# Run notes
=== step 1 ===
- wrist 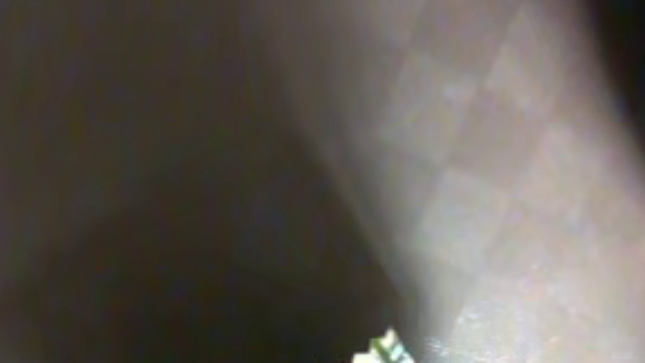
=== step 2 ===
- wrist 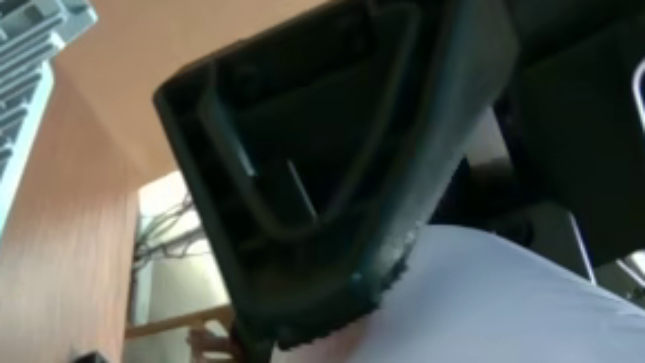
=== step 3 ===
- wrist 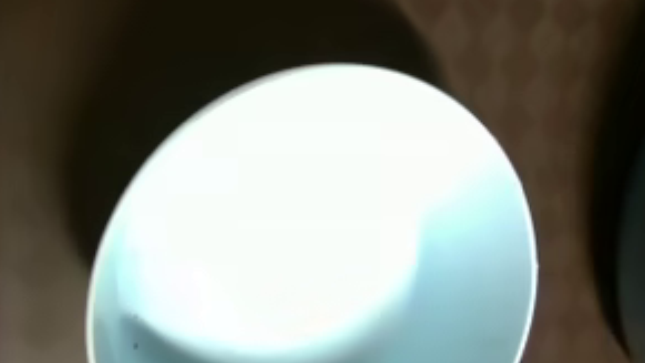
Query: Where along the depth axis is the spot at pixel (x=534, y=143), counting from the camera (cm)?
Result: 25.4
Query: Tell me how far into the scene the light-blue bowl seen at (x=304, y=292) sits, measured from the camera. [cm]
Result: 22.4
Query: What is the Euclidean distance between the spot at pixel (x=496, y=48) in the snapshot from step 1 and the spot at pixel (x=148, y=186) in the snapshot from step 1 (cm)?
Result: 5.2
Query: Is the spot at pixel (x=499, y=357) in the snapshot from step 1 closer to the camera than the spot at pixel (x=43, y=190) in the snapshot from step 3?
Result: yes
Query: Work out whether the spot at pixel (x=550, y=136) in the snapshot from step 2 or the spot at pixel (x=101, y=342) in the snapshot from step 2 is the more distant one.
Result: spot at pixel (x=101, y=342) in the snapshot from step 2
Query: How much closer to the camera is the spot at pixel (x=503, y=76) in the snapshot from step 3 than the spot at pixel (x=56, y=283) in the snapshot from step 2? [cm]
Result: 35.8
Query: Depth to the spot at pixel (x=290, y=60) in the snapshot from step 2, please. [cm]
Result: 12.4
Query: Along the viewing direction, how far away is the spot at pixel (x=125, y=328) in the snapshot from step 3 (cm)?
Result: 19.3
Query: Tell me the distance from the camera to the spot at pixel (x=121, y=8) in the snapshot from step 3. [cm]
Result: 19.2
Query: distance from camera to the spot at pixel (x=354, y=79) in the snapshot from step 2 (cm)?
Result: 11.4
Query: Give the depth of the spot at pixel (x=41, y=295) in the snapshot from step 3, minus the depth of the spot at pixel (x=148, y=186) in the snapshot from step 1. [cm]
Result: 10.1
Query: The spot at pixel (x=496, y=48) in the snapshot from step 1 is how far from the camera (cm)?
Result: 10.6
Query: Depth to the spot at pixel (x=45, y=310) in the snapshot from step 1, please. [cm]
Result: 9.0
